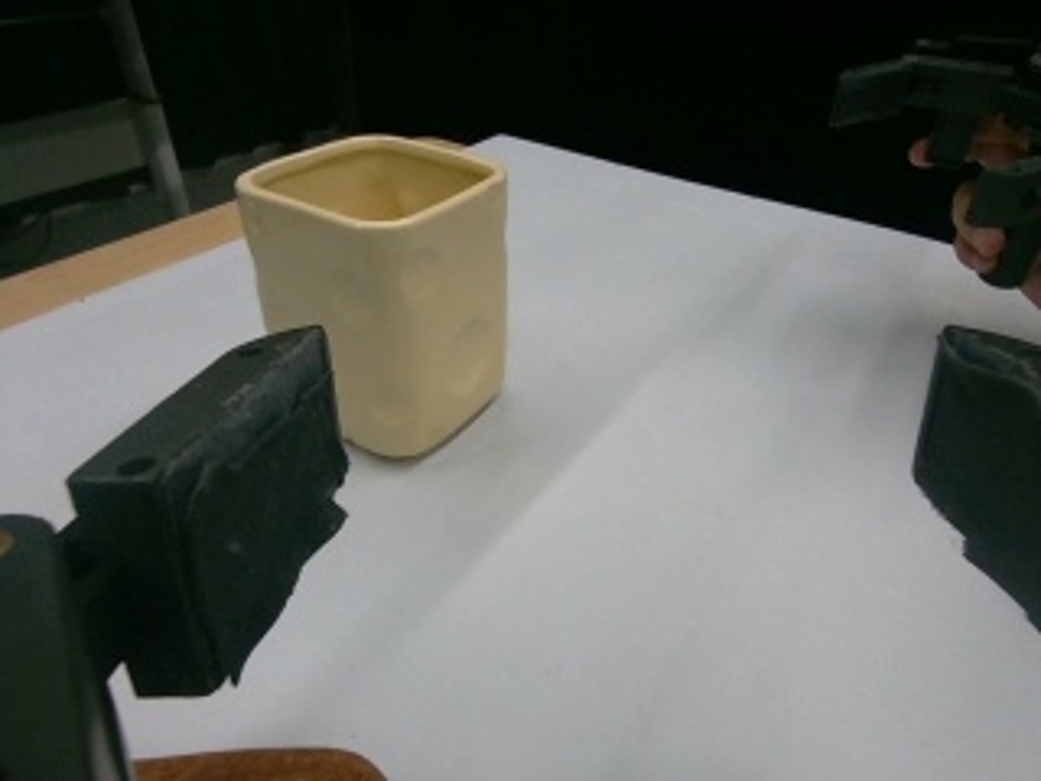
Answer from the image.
Find the distance between the cup and the camera. I need it in mm. Number only. Answer: 242
What's the grasp width for the cup, in mm? Number only. Answer: 99
